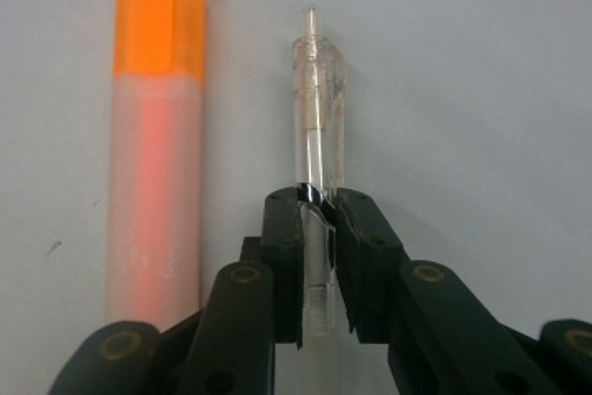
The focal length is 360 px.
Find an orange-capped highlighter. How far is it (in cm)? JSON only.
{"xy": [153, 234], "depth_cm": 10.0}
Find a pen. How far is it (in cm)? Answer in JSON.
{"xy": [318, 61], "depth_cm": 9.7}
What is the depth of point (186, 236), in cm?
10.4
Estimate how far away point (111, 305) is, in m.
0.10
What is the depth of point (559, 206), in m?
0.12
